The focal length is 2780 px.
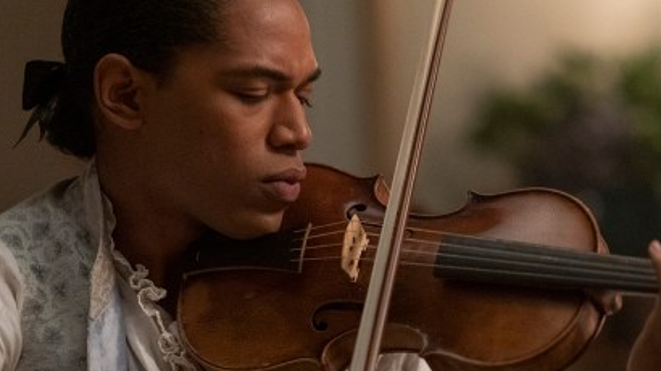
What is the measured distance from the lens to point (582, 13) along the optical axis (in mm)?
6003

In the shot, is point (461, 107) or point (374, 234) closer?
point (374, 234)

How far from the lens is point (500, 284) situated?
2165mm

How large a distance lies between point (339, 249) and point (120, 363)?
208 millimetres

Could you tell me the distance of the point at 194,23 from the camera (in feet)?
7.72

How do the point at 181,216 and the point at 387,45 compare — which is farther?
the point at 387,45

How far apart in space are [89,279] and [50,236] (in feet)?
0.20

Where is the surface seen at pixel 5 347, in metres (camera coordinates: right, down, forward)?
(-0.27, 0.13, 2.27)

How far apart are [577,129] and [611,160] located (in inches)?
3.7

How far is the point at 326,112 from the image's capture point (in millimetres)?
4797

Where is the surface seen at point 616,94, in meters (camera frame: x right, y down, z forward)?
(0.60, -0.19, 5.86)

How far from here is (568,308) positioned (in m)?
2.08

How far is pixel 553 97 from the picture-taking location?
5721 mm

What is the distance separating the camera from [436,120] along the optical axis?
5652 mm

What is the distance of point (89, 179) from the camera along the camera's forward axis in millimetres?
2514

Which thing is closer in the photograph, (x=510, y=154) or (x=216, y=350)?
(x=216, y=350)

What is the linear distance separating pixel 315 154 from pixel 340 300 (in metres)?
2.36

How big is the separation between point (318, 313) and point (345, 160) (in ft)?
8.31

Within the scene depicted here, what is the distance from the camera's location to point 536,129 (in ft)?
18.6

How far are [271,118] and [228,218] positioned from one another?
0.30 feet

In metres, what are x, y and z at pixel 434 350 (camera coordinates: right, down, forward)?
(0.08, 0.13, 2.16)
